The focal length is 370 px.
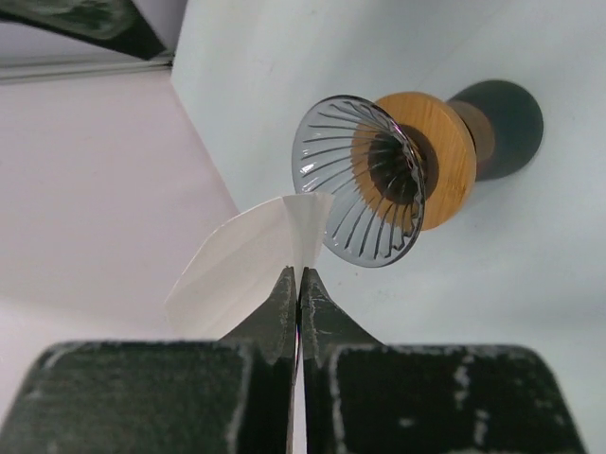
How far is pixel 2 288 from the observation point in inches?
21.22

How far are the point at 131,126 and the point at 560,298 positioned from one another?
78.4 centimetres

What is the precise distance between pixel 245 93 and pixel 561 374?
1.933 ft

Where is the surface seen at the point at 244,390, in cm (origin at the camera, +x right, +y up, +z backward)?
(-0.6, -1.5, -3.6)

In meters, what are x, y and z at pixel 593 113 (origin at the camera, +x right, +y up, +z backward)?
(0.224, 0.091, -0.286)

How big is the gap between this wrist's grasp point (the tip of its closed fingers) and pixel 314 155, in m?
0.14

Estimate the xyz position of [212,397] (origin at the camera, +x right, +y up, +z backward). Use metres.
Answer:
(-0.008, -0.014, -0.031)

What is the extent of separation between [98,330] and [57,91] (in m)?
0.48

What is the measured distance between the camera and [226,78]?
66.3cm

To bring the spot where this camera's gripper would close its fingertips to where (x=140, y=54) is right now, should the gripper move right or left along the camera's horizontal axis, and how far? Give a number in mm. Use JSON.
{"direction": "left", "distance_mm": 84}

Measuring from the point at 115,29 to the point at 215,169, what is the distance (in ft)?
2.07

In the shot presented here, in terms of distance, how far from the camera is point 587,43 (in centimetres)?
27.5

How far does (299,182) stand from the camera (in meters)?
0.27

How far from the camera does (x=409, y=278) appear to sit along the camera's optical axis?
491 mm

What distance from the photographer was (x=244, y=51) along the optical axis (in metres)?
0.60

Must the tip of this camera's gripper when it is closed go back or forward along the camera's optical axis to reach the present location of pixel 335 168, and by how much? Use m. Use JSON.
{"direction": "forward", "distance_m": 0.126}

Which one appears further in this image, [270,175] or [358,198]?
[270,175]

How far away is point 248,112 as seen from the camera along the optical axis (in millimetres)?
645

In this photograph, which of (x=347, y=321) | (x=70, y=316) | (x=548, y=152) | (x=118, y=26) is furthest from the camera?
(x=70, y=316)

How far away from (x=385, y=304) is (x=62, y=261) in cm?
52.0

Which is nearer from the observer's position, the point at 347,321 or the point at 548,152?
the point at 347,321

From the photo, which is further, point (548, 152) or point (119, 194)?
point (119, 194)

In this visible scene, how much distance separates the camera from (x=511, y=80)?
12.61 inches

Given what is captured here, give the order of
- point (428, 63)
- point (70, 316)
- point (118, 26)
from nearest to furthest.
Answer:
1. point (118, 26)
2. point (428, 63)
3. point (70, 316)

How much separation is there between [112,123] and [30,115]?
0.14 m

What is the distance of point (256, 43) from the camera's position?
0.57 meters

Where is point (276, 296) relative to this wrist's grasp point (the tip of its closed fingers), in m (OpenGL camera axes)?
(-0.007, -0.002, 0.041)
